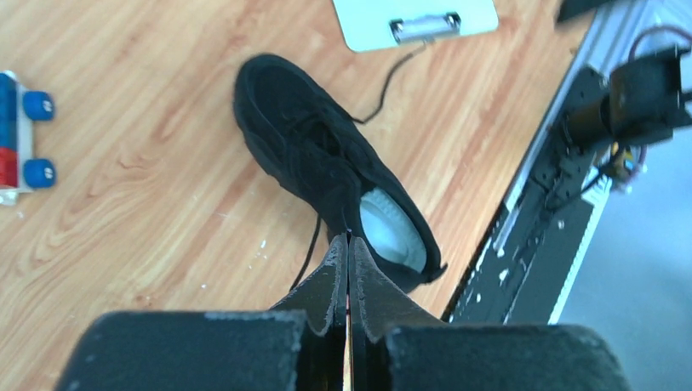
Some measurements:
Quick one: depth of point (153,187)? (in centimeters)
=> Roughly 36.8 cm.
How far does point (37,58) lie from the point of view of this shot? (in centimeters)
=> Roughly 36.2 cm.
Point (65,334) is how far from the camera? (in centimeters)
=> Roughly 33.2 cm.
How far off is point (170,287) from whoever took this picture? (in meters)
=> Roughly 0.358 m.
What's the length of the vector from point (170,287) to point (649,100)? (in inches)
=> Roughly 20.2 in.
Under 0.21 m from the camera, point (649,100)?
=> Nope.
